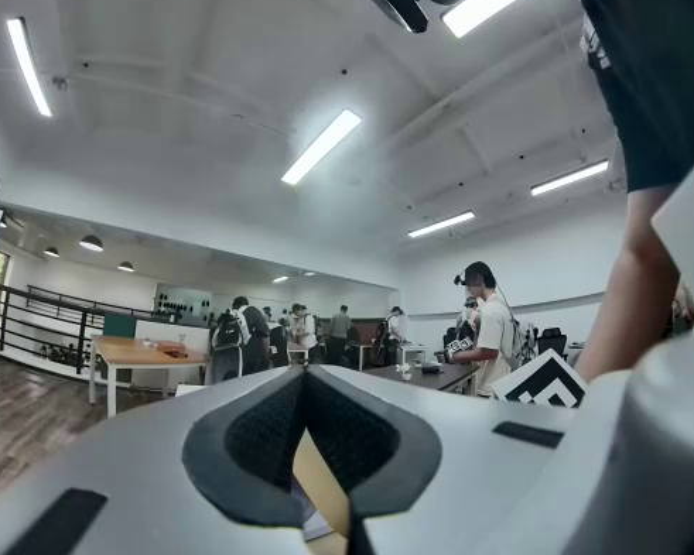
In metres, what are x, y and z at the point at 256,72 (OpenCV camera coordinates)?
(-0.921, -2.345, 1.659)

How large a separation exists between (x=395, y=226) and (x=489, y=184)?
7.327ft

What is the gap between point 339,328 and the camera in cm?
588.5

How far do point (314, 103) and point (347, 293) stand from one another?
5.63 m

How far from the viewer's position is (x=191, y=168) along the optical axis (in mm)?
2615

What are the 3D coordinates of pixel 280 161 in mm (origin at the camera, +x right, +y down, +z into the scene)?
(-1030, -1893, 3049)

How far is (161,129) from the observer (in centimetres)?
198.6

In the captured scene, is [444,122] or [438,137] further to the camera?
[438,137]

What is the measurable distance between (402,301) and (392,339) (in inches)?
49.04

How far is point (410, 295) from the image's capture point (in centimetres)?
578.4

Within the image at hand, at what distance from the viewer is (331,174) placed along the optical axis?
341.7 centimetres

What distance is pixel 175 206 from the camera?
2427 millimetres

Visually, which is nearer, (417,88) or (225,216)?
(417,88)

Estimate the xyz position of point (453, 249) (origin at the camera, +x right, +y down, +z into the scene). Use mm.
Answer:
(2610, -658, 5104)

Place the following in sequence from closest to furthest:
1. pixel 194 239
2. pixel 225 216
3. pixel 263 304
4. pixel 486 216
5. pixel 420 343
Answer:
1. pixel 194 239
2. pixel 225 216
3. pixel 486 216
4. pixel 420 343
5. pixel 263 304

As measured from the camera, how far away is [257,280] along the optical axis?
664.2cm

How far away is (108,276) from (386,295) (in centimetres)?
877.5

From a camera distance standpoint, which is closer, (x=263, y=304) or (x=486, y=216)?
(x=486, y=216)

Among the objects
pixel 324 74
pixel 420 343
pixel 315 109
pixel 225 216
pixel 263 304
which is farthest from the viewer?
pixel 263 304

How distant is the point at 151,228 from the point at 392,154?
12.245 feet

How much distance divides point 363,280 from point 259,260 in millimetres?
2538

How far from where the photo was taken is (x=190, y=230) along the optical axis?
256.0 cm

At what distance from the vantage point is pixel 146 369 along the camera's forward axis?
6.150 ft
